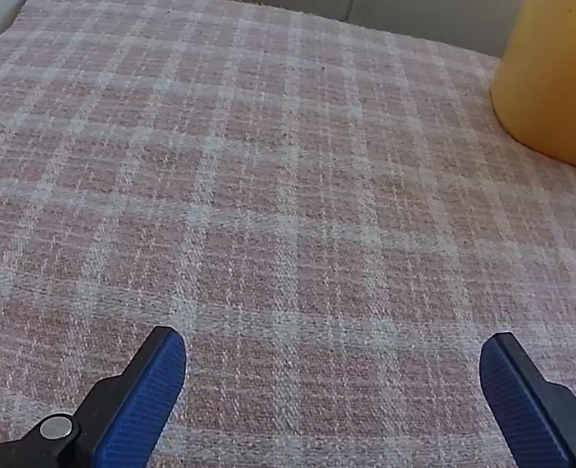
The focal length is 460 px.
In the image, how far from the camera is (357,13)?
1.694ft

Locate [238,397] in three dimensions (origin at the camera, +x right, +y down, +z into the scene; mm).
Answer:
(-18, 57, 152)

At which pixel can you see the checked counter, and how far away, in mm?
(253, 230), 200 mm

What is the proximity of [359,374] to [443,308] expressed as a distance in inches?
2.03

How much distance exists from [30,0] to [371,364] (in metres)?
0.367

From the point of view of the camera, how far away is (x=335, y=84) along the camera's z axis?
0.938ft

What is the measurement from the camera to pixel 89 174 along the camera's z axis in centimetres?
20.5

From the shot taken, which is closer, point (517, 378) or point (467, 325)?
point (517, 378)

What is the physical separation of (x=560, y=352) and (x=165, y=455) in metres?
0.174

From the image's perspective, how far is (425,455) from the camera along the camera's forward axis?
0.147 meters

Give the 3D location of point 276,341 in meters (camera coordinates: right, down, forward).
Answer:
(-0.005, 0.040, 0.169)

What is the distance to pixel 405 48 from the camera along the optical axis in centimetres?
34.1

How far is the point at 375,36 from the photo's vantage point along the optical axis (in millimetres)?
344

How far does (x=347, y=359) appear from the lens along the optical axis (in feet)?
0.552

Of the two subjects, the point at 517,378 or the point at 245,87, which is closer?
the point at 517,378

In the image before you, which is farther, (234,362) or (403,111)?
(403,111)

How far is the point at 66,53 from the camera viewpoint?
0.264 metres

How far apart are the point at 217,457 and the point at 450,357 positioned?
10.0 cm
